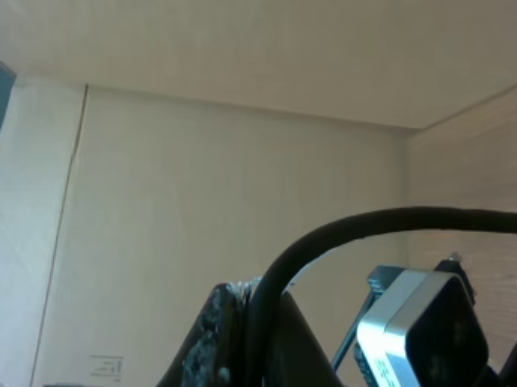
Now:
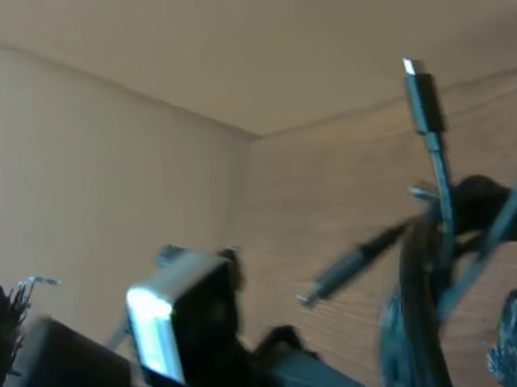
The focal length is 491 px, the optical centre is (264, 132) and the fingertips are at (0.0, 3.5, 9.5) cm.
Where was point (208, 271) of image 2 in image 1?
[437, 292]
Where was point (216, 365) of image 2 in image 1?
out of view
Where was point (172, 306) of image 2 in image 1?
[405, 338]
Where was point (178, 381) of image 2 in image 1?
out of view
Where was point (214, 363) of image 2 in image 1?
out of view
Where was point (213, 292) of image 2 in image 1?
[449, 315]
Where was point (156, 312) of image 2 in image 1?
[387, 347]
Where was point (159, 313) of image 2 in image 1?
[391, 348]
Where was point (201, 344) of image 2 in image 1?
[447, 379]
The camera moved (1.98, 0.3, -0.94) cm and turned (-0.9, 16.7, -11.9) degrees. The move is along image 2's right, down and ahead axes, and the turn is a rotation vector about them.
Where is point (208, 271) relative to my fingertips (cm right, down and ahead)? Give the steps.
Same point in image 1: (437, 292)
Lens distortion: small
With the camera's turn undone = (437, 292) rotated by (0.9, -16.7, 11.9) degrees = (254, 292)
Shift in x = 254 - 208 = 46 px
Pixels from centre = 254 - 264 = -10 px
Depth = (focal length * move right - pixels from centre * move ahead) / shift = (491 * 1.98 - (-10) * (-0.94)) / 46 = (972.18 - 9.4) / 46 = 962.78 / 46 = 20.9 cm
Right of the camera = (x - centre x) * depth / focal length = (208 - 264) * 20.9 / 491 = -2.4 cm
Down from the camera = (y - centre y) * depth / focal length = (271 - 132) * 20.9 / 491 = 5.9 cm
From the fingertips = (right, down, depth) - fingertips = (-2.4, 5.9, 20.9) - (0.0, 3.5, 9.5) = (-2.4, 2.4, 11.4) cm
Between the fingers? no
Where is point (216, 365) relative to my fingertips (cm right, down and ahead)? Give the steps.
Same point in image 1: out of view, so can't triangulate
Depth ~ 21.4 cm
Right of the camera = (x - centre x) * depth / focal length = (216 - 264) * 21.4 / 491 = -2.1 cm
Down from the camera = (y - centre y) * depth / focal length = (365 - 132) * 21.4 / 491 = 10.2 cm
From the fingertips = (right, down, depth) - fingertips = (-2.1, 10.2, 21.4) - (0.0, 3.5, 9.5) = (-2.1, 6.7, 11.9) cm
Between the fingers? no
